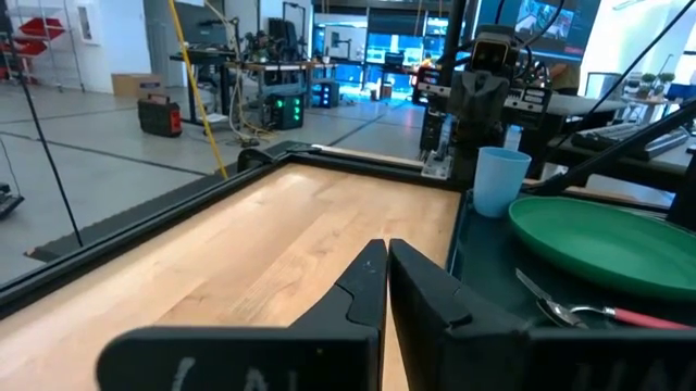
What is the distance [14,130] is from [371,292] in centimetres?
520.1

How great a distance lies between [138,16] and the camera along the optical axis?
521.0 cm

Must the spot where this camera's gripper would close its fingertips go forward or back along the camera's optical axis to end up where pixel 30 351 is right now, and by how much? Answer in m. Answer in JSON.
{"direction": "forward", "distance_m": 0.161}

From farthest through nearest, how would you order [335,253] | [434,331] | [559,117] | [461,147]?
[559,117] → [461,147] → [335,253] → [434,331]

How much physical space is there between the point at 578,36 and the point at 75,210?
9.460 feet

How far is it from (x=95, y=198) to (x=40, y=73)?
456.9cm

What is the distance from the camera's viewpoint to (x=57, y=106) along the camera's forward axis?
4979mm

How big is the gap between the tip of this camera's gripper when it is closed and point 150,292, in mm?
323

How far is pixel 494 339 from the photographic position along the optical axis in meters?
0.04

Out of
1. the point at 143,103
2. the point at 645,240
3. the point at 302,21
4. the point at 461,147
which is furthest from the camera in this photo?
the point at 302,21

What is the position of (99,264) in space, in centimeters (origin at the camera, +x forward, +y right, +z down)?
(37.1, -26.8, 7.0)

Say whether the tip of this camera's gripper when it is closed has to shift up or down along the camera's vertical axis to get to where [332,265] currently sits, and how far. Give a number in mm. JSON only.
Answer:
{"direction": "down", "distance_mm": 60}

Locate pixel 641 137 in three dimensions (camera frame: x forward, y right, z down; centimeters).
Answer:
(59.4, 49.5, -10.5)

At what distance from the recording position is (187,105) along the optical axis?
4927 mm

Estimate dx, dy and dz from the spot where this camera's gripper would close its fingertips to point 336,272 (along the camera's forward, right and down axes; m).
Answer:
(0.297, -0.027, 0.065)

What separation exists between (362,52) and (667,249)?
5.36m

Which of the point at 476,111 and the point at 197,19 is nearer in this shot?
the point at 476,111

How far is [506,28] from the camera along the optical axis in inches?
19.60

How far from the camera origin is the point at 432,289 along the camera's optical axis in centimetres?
7.2

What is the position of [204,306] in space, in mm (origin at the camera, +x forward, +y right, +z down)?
(332, -138, 102)

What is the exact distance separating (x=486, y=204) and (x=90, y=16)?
6562mm

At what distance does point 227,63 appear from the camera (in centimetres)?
420.4

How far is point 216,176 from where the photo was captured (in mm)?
3085

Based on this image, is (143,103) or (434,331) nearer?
(434,331)

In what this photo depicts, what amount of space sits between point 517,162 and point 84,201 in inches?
110.45

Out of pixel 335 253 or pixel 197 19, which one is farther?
pixel 197 19

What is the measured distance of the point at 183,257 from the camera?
15.86 inches
